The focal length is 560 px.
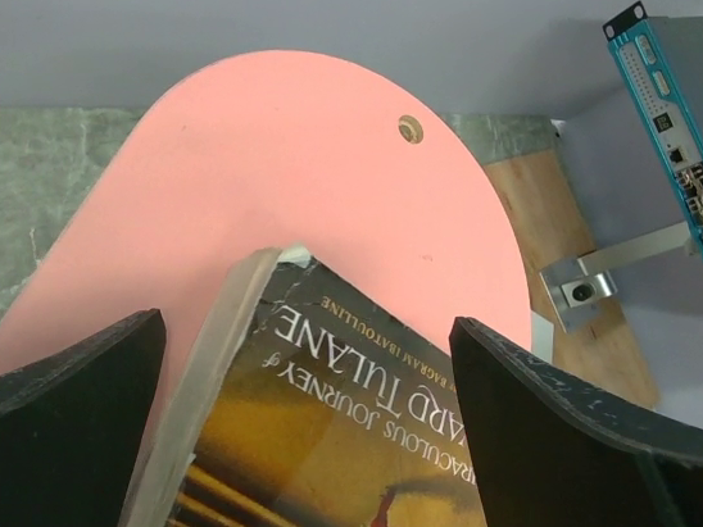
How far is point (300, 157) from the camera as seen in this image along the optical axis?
19.9 centimetres

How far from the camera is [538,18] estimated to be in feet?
2.030

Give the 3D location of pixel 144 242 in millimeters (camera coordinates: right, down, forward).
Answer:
(-61, -6, 161)

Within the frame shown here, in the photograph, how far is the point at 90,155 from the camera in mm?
518

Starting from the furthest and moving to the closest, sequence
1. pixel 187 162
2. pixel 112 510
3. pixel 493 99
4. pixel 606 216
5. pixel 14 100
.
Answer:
pixel 606 216 > pixel 493 99 > pixel 14 100 > pixel 187 162 > pixel 112 510

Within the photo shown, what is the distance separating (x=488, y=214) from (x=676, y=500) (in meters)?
0.196

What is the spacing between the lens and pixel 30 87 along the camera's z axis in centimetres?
47.8

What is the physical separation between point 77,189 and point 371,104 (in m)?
0.383

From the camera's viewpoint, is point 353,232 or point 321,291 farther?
point 353,232

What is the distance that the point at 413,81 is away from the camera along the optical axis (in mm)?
691

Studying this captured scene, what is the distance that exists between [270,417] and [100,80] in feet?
1.537

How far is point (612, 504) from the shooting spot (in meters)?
0.068

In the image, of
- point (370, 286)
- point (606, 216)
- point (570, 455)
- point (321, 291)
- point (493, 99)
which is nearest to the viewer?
point (570, 455)

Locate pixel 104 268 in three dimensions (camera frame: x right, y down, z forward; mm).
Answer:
(-70, 1, 153)

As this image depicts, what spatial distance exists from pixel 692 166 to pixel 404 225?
17.87 inches

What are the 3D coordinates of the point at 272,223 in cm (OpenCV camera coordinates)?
(-2.7, -1.3, 18.6)

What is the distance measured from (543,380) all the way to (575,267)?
0.791 m

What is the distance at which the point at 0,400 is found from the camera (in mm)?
83

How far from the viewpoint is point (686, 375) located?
90.0 centimetres

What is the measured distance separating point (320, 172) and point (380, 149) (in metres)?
0.033

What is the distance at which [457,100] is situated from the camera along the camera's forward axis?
790mm

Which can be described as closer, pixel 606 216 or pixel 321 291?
pixel 321 291

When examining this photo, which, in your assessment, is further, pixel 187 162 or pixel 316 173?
pixel 316 173
